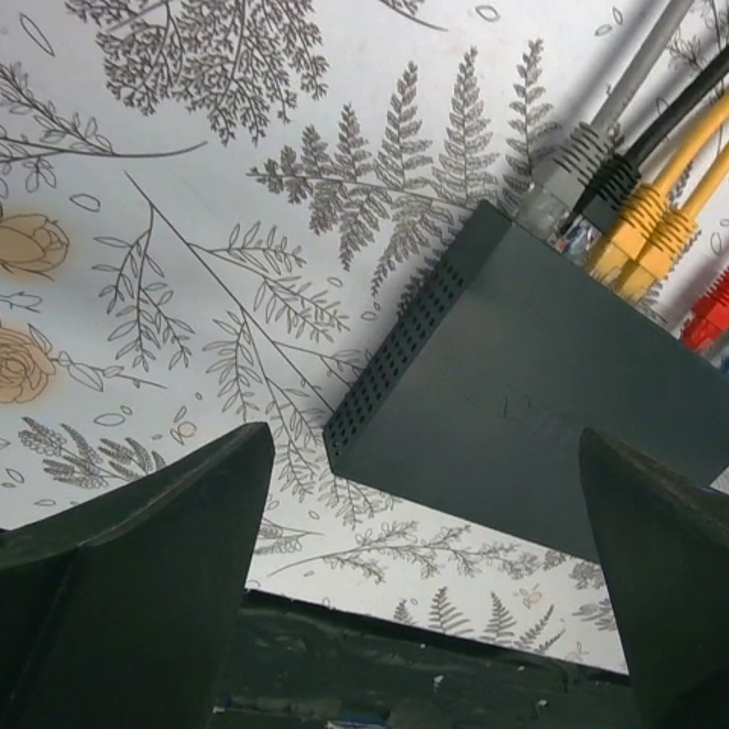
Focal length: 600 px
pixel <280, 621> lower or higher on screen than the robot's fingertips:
Lower.
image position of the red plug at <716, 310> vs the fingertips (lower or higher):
Higher.
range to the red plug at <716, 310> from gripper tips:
135 mm.
